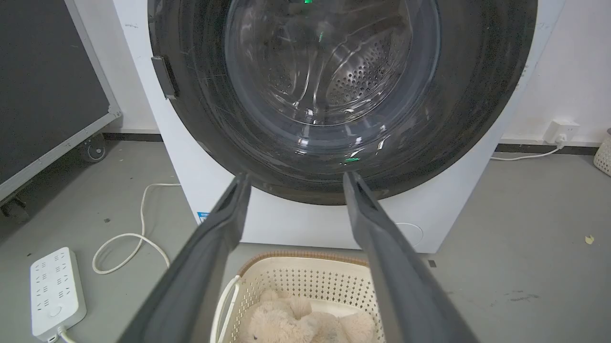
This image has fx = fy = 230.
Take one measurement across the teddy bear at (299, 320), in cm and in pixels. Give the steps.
Physical size ≈ 23.8 cm
Edge pixels: (247, 320), (373, 320)
Apparent size = 373 − 247 = 126 px
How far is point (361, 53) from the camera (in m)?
0.368
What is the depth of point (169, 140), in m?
0.436
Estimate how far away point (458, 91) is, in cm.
31.3
